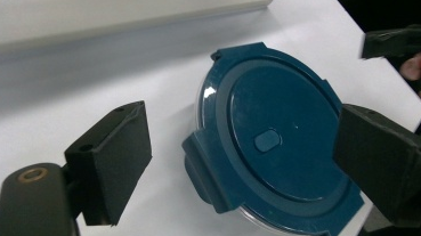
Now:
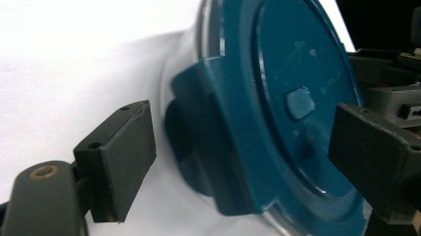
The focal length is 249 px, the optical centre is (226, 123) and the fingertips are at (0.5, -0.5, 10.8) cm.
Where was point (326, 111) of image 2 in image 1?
[297, 140]
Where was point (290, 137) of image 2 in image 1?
[258, 163]
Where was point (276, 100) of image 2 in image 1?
[248, 145]
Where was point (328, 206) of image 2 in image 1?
[301, 207]
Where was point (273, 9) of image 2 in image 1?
[247, 79]
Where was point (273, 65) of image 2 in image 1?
[243, 121]
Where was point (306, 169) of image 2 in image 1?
[272, 182]
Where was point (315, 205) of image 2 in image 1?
[286, 206]
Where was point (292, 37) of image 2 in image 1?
[264, 94]
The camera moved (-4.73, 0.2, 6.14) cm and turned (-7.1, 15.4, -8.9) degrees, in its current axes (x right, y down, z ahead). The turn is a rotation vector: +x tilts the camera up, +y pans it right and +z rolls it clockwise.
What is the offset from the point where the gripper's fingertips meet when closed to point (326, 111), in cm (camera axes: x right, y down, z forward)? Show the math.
In image 1: (297, 140)
Lens distortion: small
Corrected for the turn = (297, 140) rotated by (7.1, -15.4, 8.9) degrees = (227, 114)
Disparity in x = 227 − 326 = -99 px
Pixels from centre = 227 − 226 = 1 px
Depth = (focal length × move right − pixels from centre × move ahead) ÷ disparity = (249 × (-4.73) − 1 × 6.14) ÷ (-99) = (-1177.77 − 6.14) ÷ (-99) = -1183.91 ÷ (-99) = 12.0 cm
Right of the camera = (x − centre x) × depth ÷ focal length = (326 − 226) × 12.0 ÷ 249 = 4.8 cm
Down from the camera = (y − centre y) × depth ÷ focal length = (111 − 123) × 12.0 ÷ 249 = -0.6 cm
From the fingertips = (right, down, depth) − fingertips = (4.8, -0.6, 12.0) − (0.5, -0.5, 10.8) = (4.3, -0.1, 1.2) cm
Between the fingers? maybe
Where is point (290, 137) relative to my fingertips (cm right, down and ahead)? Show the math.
In image 1: (258, 163)
Lens distortion: small
Corrected for the turn = (258, 163) rotated by (7.1, -15.4, 8.9) degrees = (187, 131)
Disparity in x = 187 − 290 = -103 px
Pixels from centre = 187 − 226 = -39 px
Depth = (focal length × move right − pixels from centre × move ahead) ÷ disparity = (249 × (-4.73) − (-39) × 6.14) ÷ (-103) = (-1177.77 − (-239.46)) ÷ (-103) = -938.31 ÷ (-103) = 9.1 cm
Right of the camera = (x − centre x) × depth ÷ focal length = (290 − 226) × 9.1 ÷ 249 = 2.3 cm
Down from the camera = (y − centre y) × depth ÷ focal length = (137 − 123) × 9.1 ÷ 249 = 0.5 cm
From the fingertips = (right, down, depth) − fingertips = (2.3, 0.5, 9.1) − (0.5, -0.5, 10.8) = (1.8, 1.0, -1.7) cm
Between the fingers? yes
